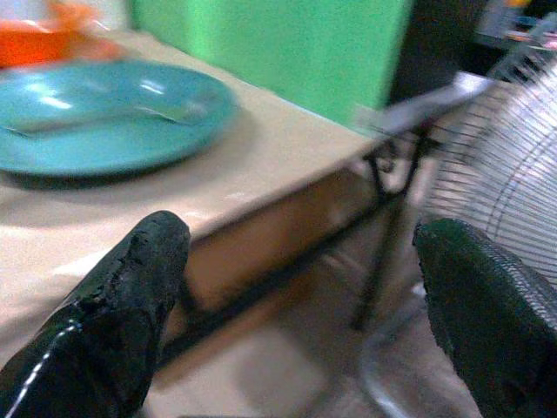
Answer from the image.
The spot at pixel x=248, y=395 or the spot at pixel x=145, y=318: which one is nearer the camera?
spot at pixel x=145, y=318
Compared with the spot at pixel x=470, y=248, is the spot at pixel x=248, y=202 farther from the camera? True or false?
true
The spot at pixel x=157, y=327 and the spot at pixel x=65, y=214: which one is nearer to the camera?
spot at pixel x=157, y=327
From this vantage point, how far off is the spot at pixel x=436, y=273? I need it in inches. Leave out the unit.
3
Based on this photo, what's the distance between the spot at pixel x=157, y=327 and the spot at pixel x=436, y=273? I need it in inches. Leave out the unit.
3
